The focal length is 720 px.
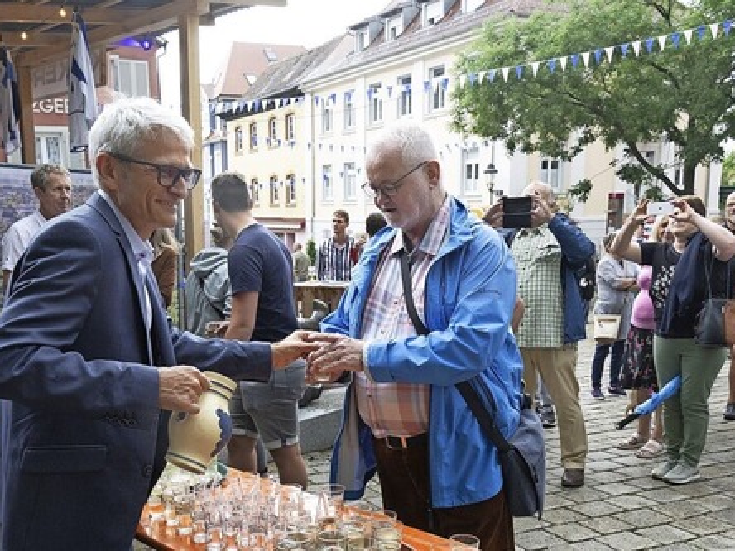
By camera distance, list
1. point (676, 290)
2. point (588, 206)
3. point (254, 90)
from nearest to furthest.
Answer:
point (676, 290) → point (588, 206) → point (254, 90)

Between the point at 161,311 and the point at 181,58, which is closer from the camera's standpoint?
the point at 161,311

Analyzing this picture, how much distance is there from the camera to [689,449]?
498 centimetres

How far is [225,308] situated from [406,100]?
25093 millimetres

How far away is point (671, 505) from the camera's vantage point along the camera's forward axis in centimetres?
458

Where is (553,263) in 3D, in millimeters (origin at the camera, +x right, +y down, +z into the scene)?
(1253, -78, 4858)

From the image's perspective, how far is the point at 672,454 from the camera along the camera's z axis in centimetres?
511

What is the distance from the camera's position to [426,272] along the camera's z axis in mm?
2390

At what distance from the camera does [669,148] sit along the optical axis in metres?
27.0

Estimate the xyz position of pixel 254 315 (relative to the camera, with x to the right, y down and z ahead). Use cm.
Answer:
(-60, 21, 378)

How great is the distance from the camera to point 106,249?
5.70 ft

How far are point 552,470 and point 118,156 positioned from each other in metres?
4.37

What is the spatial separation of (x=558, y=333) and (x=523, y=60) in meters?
15.9

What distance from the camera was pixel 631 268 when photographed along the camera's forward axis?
7315mm

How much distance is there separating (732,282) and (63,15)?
6.29 m

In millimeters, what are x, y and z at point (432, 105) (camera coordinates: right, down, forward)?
(2417, -6316, 26661)

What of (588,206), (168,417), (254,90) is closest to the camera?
(168,417)

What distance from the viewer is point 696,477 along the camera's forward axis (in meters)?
5.02

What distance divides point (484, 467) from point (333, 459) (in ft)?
1.96

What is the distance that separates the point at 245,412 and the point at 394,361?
218 cm

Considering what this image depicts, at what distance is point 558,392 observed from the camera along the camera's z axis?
497 cm

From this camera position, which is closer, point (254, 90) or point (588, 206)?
point (588, 206)

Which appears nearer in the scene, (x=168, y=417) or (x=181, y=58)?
(x=168, y=417)
